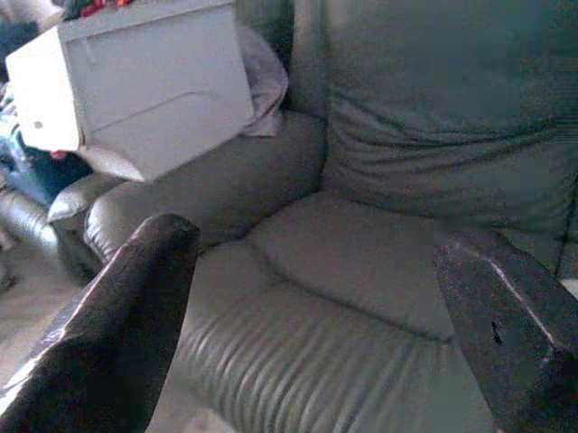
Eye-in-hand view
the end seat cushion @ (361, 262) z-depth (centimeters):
63.4
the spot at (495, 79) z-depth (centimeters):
60.3
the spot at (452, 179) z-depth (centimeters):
68.2
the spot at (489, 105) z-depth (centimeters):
62.0
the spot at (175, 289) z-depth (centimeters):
8.2
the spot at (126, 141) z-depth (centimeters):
66.9
